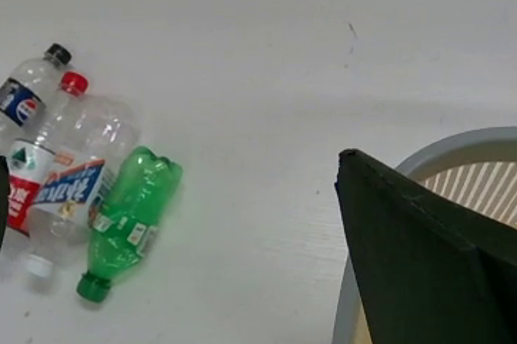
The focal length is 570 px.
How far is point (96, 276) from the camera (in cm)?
55.9
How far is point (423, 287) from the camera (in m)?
0.093
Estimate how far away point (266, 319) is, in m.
0.526
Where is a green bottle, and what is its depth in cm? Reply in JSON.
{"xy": [124, 223], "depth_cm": 54.8}
